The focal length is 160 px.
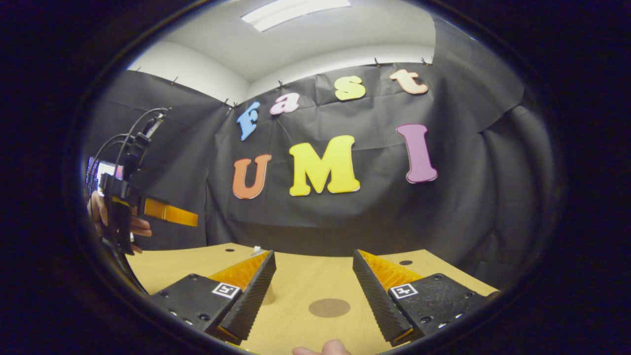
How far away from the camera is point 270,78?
1703 mm

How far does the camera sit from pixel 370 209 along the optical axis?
2.027 ft

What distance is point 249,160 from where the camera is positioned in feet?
3.248

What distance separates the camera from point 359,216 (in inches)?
24.92

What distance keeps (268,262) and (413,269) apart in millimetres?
508

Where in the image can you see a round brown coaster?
[329,308]

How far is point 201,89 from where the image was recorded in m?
1.146

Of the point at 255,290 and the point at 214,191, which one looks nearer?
the point at 255,290

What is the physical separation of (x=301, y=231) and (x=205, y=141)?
1.255m

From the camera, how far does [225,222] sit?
943 millimetres

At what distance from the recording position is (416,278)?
0.072 metres

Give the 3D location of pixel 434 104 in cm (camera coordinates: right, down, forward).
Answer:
(62.1, -46.7, 56.5)

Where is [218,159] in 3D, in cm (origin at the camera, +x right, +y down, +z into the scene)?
(-84.6, -21.7, 115.8)

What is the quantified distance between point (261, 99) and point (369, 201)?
127.8 cm

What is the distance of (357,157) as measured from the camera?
0.702 meters

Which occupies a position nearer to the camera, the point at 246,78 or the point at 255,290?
the point at 255,290

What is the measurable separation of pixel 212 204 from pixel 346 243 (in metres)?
1.041

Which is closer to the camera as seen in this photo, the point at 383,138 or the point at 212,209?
the point at 383,138
